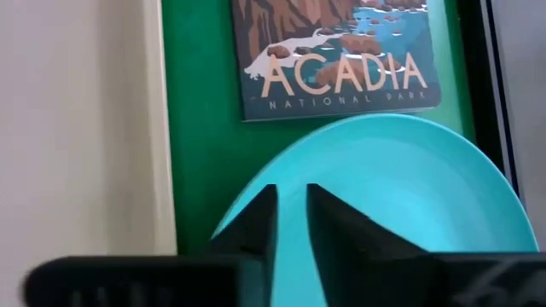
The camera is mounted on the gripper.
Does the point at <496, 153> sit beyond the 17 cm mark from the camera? Yes.
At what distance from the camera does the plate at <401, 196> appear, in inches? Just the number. 7.8
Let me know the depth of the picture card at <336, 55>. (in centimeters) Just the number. 18.8
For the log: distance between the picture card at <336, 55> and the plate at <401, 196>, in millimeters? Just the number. 109
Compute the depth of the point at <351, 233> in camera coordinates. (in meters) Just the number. 0.068
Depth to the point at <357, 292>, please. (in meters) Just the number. 0.063
